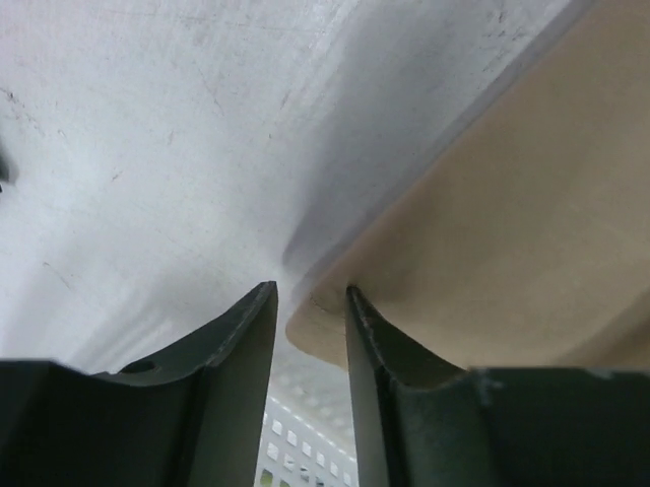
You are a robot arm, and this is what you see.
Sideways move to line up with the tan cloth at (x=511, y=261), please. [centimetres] Right: 6.5 centimetres
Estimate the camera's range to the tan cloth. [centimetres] Approximately 12.7 centimetres
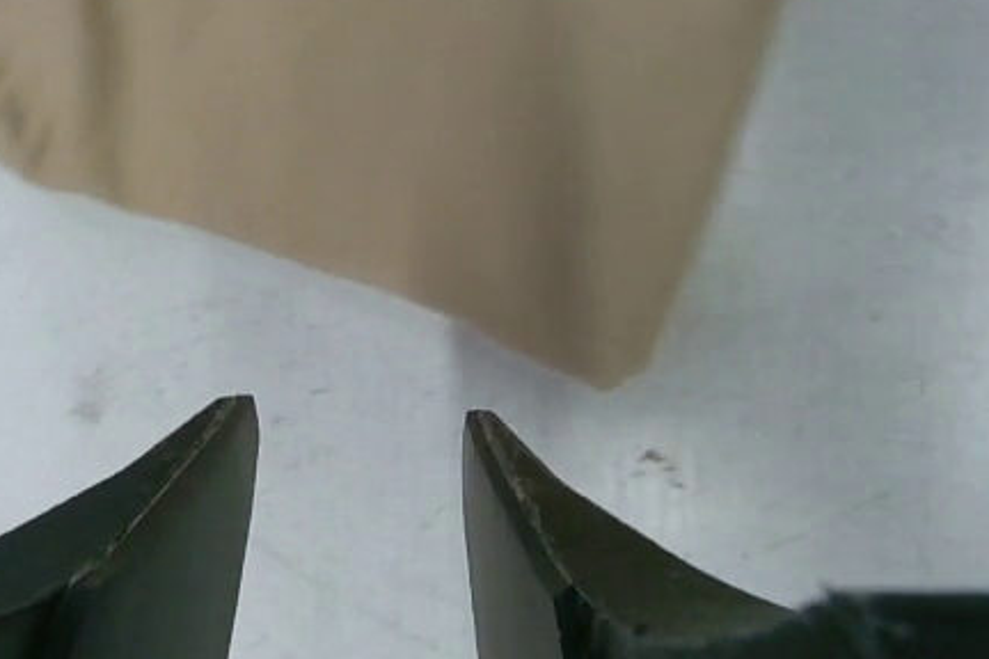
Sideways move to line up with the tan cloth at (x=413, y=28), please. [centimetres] Right: 1.0 centimetres
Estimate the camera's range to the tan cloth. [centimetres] Approximately 22.8 centimetres
